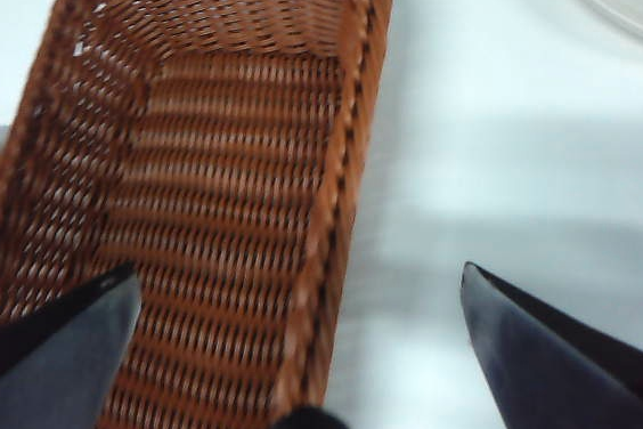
The separation between the fingertips and the basket seen at (189, 138) measures 19.4 centimetres.
